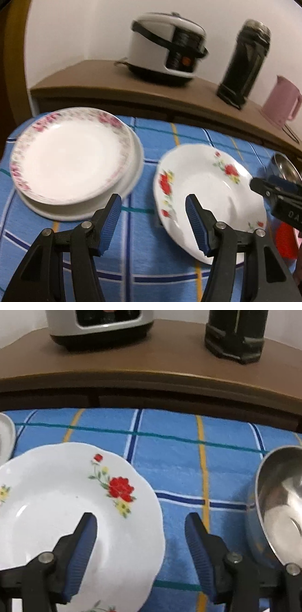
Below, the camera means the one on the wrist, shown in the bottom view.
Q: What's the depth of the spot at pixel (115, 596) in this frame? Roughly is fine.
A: 12 centimetres
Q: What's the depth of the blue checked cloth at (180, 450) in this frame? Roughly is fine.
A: 23 centimetres
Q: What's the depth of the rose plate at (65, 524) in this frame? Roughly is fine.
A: 16 centimetres
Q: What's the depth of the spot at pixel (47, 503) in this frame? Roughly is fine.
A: 17 centimetres
